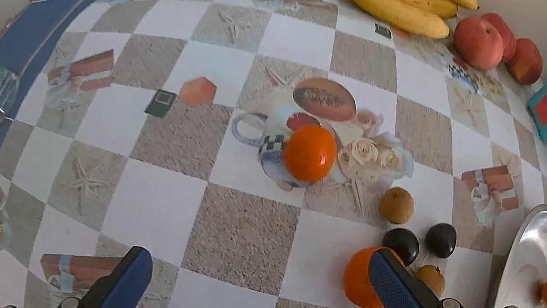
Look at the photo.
(1) is the small orange seen at <308, 155> thinner than 0.7 inches across
Reply YES or NO.
Solution: NO
(2) How far into the scene is the small orange seen at <308, 155>, counting from the camera? In inches, please.
Solution: 6.1
